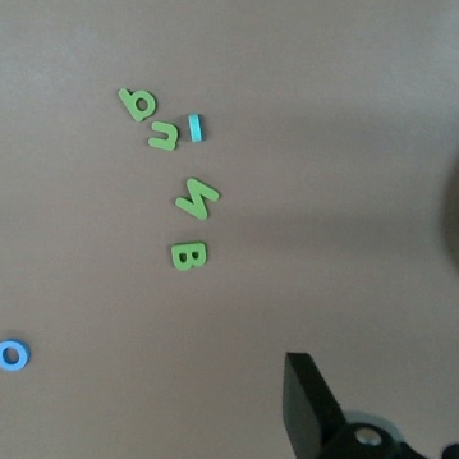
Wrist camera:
left or right for the green letter at (198,189)
Answer in JSON.
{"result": "right"}

What's the depth of the green letter at (198,189) in this frame, in mm? Answer in JSON.
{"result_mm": 450}

For pointing straight at the green letter at (198,189), is the needed shift up or down in the camera frame? Answer in JSON.
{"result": "up"}

